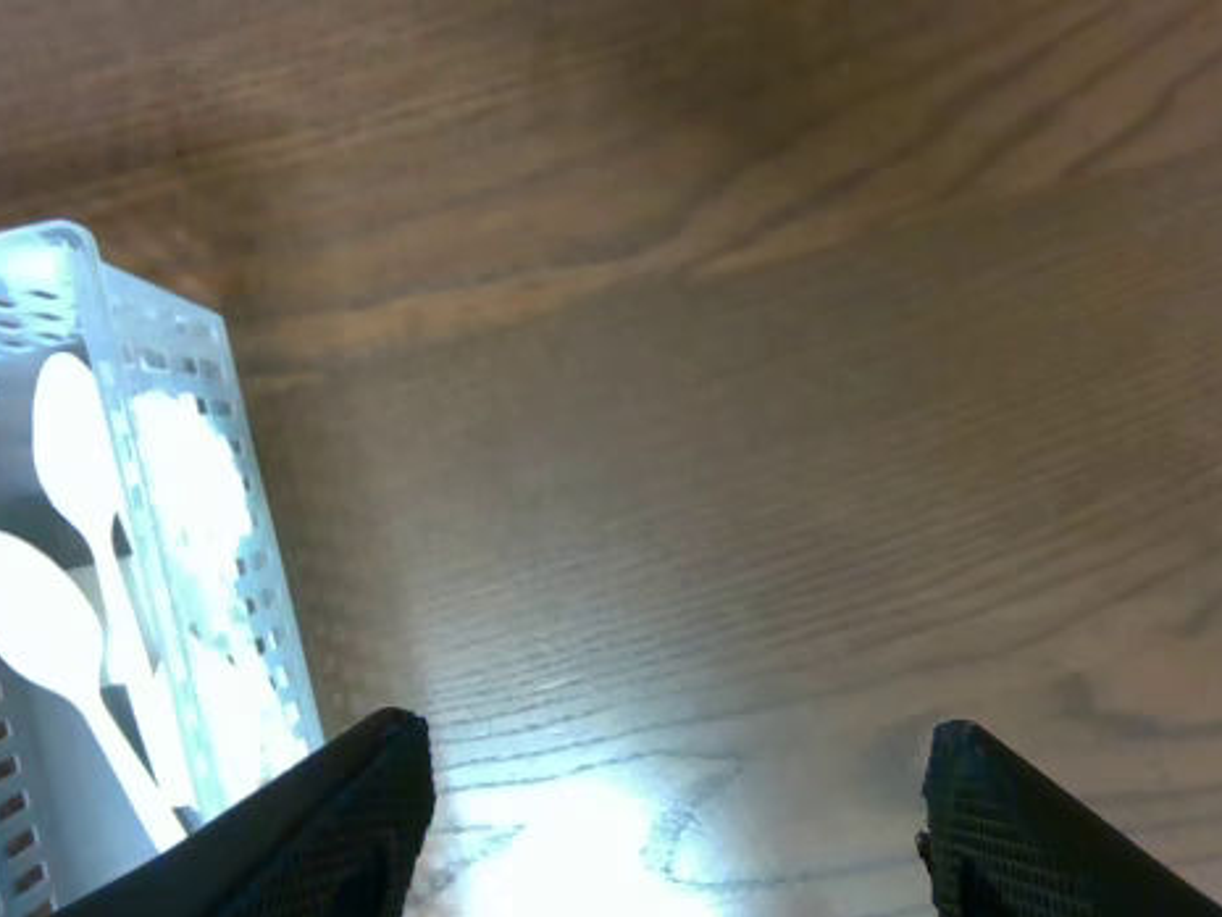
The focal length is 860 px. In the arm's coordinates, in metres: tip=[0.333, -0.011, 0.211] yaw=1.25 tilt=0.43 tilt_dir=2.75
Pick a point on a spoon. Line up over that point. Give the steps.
Spoon: at (35, 616)
Spot straight below the gripper: (655, 560)
Error right in the picture ≈ -0.216 m
Error up in the picture ≈ -0.019 m
Picture right, in the arm's axes = (cos(yaw), sin(yaw)) = (cos(1.25), sin(1.25)) = (0.315, 0.949)
Picture up, in the arm's axes = (-sin(yaw), cos(yaw)) = (-0.949, 0.315)
Move = error right × picture right + error up × picture up = -0.216 × (0.315, 0.949) + (-0.019) × (-0.949, 0.315) = (-0.050, -0.211) m
Goal = tip + move = (0.333, -0.011) + (-0.050, -0.211) = (0.283, -0.222) m
Distance to move = √((-0.050)² + (-0.211)²) = 0.217 m
Lined up to begin with (within 0.02 m)? 0.217 ≥ 0.02, so no
